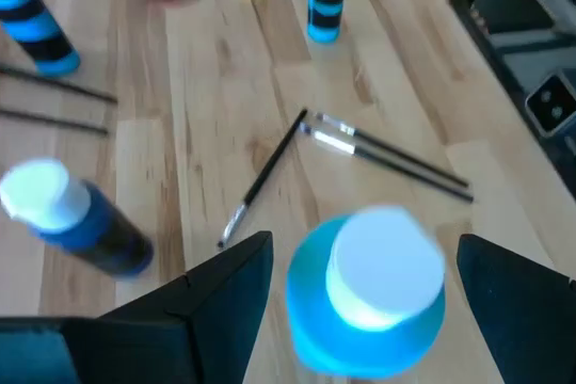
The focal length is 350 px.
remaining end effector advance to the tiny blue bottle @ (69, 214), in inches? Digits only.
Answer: 1.8
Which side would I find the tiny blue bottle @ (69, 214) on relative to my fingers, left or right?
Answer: left
